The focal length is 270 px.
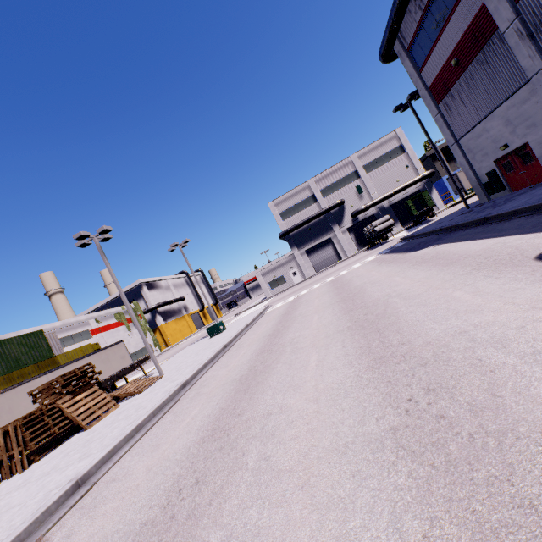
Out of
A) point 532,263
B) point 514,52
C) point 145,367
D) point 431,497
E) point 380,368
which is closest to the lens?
point 431,497

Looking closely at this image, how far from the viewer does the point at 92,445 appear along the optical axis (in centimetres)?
860

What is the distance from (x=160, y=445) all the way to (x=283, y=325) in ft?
27.5

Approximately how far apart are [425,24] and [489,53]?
5.69 metres

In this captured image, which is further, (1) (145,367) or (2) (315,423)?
(1) (145,367)

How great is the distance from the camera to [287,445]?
13.1ft

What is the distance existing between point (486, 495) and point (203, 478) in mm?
3794

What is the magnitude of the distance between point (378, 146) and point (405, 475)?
50.9 metres

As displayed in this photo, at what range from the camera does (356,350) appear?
6.11 metres

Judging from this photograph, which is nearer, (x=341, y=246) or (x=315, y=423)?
(x=315, y=423)

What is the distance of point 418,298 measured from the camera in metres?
7.41

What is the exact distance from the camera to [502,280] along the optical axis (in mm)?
5785

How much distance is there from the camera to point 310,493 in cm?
295

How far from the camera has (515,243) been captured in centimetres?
784

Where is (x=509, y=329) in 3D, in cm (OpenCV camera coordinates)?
(351, 87, 399)

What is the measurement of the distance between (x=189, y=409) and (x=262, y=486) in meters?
5.48

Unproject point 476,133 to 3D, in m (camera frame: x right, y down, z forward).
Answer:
(13.51, -9.05, 17.83)

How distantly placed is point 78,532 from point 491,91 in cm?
2390

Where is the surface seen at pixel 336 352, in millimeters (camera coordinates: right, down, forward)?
(1595, 1986, 6586)

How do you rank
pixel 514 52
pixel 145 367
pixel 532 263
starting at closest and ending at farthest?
pixel 532 263 < pixel 514 52 < pixel 145 367

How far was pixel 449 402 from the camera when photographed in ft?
10.5

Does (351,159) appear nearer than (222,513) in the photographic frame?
No

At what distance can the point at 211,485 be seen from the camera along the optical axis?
13.0 ft
